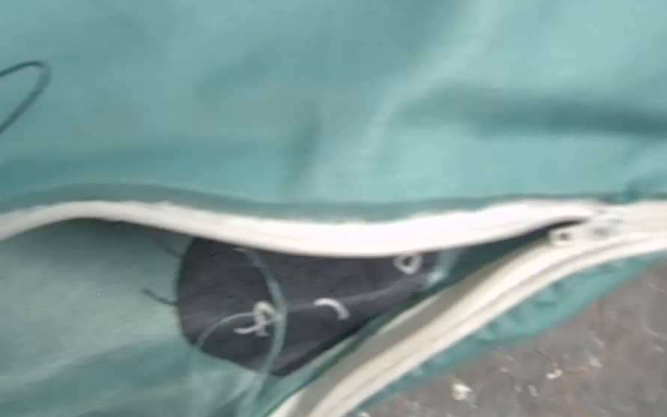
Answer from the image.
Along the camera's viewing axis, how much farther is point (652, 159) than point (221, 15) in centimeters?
Approx. 2.6 centimetres.
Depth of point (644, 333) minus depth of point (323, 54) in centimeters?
Approx. 13.6 centimetres.
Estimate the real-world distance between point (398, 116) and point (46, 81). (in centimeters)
Approx. 6.3 centimetres.
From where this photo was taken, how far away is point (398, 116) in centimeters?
Approx. 9.1 centimetres.
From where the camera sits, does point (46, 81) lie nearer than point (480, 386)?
Yes.
